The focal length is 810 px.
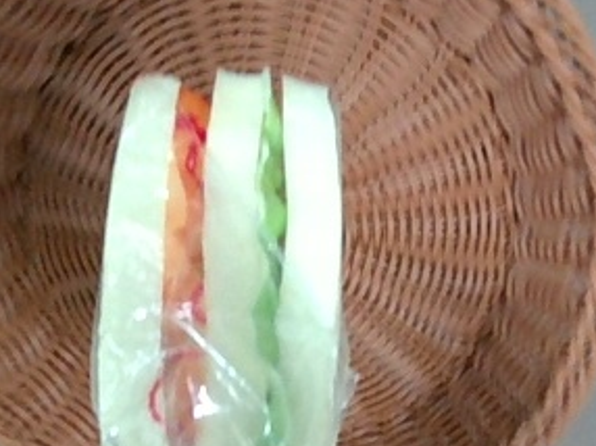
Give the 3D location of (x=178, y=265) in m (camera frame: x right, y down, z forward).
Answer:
(-0.022, 0.008, 0.149)

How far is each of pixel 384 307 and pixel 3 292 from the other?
170mm

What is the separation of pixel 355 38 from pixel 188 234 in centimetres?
19.8

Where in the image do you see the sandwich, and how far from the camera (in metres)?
[217,407], 0.139 metres

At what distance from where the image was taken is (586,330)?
0.986ft

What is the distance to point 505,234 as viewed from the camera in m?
0.346

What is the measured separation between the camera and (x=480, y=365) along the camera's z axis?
0.351m

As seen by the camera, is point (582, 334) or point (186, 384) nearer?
point (186, 384)

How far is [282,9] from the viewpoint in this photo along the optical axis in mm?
332

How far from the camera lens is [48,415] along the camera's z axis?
363mm

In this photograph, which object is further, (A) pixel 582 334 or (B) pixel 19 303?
(B) pixel 19 303

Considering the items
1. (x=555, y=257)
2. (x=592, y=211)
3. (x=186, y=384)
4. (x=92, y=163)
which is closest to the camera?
(x=186, y=384)

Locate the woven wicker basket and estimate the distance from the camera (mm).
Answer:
[480, 115], 334 mm

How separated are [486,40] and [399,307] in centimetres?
11.7

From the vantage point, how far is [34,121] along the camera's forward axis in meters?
0.356

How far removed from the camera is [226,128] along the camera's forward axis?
16.5 centimetres

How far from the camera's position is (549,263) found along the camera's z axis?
0.323 meters

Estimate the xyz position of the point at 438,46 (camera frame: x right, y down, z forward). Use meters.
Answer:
(0.056, -0.069, 0.329)

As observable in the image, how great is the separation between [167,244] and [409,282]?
212 millimetres
